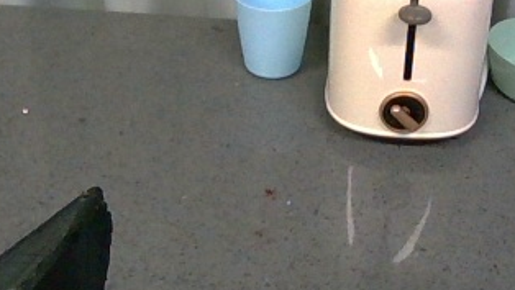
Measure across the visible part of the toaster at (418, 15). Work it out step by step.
Real span ≈ 12.6 cm
Opposite edges: (331, 8), (490, 21)
Span in the image = √((490 − 331)² + (21 − 8)²) = 160 px
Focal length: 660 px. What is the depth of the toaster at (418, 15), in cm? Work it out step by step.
Distance from the camera = focal length × real span ÷ span in the image = 660 × 12.6 ÷ 160 = 52.0 cm
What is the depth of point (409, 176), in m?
0.540
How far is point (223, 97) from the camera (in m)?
0.633
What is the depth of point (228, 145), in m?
0.570
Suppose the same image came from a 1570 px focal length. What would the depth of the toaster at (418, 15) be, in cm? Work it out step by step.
Distance from the camera = focal length × real span ÷ span in the image = 1570 × 12.6 ÷ 160 = 123.6 cm
